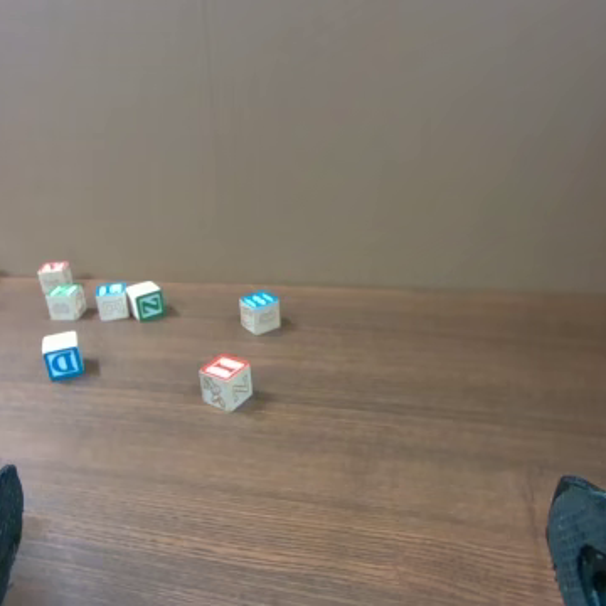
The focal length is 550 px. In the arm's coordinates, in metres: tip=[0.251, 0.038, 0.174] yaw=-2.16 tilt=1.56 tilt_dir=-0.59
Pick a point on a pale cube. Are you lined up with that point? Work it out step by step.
Pale cube: pixel (226, 372)
Going straight down, the gripper lands: below the picture
Gap right in the picture ≈ -0.056 m
Gap up in the picture ≈ 0.284 m
Picture right, in the arm's axes = (cos(yaw), sin(yaw)) = (cos(-2.16), sin(-2.16)) = (-0.556, -0.831)
Picture up, in the arm's axes = (-sin(yaw), cos(yaw)) = (0.831, -0.556)
Move = gap right × picture right + gap up × picture up = -0.056 × (-0.556, -0.831) + 0.284 × (0.831, -0.556) = (0.267, -0.111) m
Goal = tip + move = (0.251, 0.038) + (0.267, -0.111) = (0.518, -0.073) m
Distance to move = √(0.267² + (-0.111)²) = 0.289 m
Lined up (within 0.02 m)? 0.289 ≥ 0.02, so no
